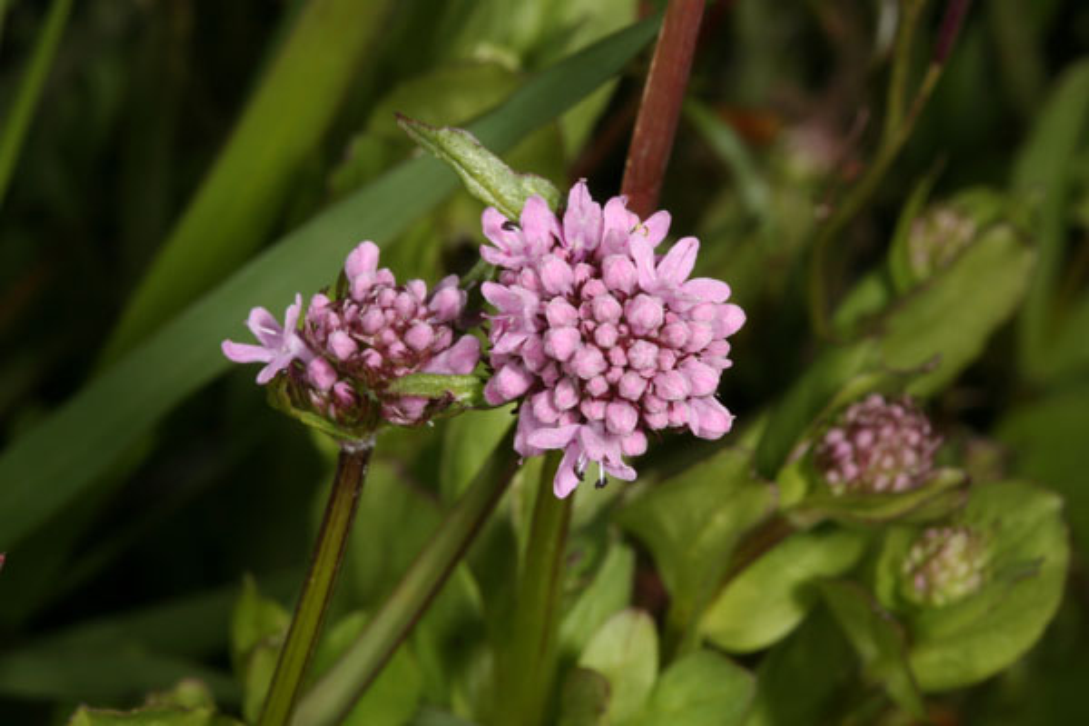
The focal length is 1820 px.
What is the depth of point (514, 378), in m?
0.106
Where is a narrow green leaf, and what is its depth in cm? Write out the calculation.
Pixel: (957, 309)
Endpoints: (902, 367), (1022, 240)
Size in the image = sqrt((1022 - 902)**2 + (367 - 240)**2) = 175 px
True size ~ 1.5 cm
Depth = focal length * true size / size in the image = 1820 * 1.5 / 175 = 15.6 cm
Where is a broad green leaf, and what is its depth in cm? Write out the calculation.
Pixel: (1000, 594)
Endpoints: (921, 686), (1049, 492)
Size in the image = sqrt((1049 - 921)**2 + (686 - 492)**2) = 232 px
True size ~ 1.8 cm
Depth = focal length * true size / size in the image = 1820 * 1.8 / 232 = 14.1 cm
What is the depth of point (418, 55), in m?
0.183
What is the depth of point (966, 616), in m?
0.143
